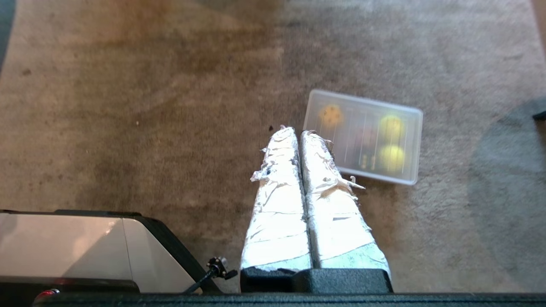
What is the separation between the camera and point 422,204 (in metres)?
0.682

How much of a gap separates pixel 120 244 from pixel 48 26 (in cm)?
77.1

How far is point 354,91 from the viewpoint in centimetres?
74.4

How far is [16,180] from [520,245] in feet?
4.185

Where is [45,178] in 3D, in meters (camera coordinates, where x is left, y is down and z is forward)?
(0.590, 0.058, 0.699)

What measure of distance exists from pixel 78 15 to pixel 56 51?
12.7 centimetres

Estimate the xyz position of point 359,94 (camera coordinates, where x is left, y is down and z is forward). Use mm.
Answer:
(-233, -167, 742)

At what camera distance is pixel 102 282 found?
0.410 meters

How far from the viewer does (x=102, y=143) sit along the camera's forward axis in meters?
0.719

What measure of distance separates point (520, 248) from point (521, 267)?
1.77 inches

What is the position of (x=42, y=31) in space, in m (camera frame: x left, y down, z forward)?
(0.679, -0.366, 0.797)

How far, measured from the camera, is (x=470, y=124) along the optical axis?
0.728m

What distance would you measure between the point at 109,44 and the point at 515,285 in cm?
123.3

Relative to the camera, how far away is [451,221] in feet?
2.210

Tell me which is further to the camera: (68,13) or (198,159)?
(68,13)

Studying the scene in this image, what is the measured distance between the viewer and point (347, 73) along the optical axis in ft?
2.483

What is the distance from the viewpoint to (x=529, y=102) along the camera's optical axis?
0.744m

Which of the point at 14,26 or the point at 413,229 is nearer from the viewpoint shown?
the point at 413,229

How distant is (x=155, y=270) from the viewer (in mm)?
415

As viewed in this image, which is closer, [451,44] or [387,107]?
[387,107]

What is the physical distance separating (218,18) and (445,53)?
66.4 cm
